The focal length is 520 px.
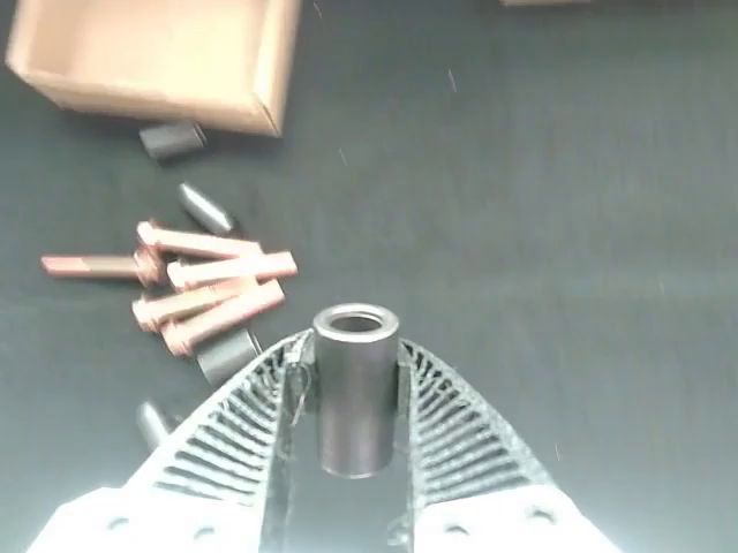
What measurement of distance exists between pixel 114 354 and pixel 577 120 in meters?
0.34

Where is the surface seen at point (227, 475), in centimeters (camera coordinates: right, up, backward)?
(-2.3, -3.4, -8.7)

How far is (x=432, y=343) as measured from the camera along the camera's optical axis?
0.33 meters

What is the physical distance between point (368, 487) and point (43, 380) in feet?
0.72

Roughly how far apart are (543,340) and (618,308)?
5.1cm

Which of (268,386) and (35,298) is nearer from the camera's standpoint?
(268,386)

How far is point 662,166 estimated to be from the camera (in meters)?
0.34

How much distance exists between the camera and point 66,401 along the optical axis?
33.8 cm

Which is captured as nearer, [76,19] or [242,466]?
[242,466]

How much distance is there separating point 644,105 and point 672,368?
172 millimetres

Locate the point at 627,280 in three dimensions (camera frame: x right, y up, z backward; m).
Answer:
(0.165, -0.008, -0.330)

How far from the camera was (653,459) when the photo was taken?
0.31 m

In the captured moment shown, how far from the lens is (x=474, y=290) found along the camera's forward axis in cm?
33.5

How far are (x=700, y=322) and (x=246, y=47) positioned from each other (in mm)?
340

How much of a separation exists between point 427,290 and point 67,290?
0.24 meters

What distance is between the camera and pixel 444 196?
13.68 inches

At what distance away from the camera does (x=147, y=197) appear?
0.36 metres

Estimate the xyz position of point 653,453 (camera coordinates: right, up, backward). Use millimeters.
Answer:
(170, -110, -310)

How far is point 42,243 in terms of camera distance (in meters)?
0.35

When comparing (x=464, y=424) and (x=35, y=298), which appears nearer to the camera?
(x=464, y=424)

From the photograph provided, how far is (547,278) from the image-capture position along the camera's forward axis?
0.33 m
